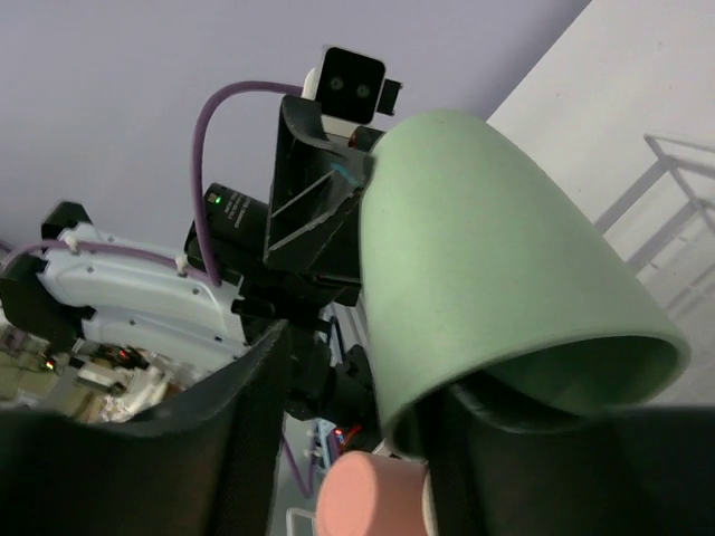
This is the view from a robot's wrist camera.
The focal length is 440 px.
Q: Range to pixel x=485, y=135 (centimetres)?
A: 14.3 centimetres
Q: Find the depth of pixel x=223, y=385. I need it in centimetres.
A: 9.1 centimetres
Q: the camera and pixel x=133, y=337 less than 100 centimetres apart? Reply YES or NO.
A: YES
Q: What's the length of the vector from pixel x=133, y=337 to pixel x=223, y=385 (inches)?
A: 16.0 inches
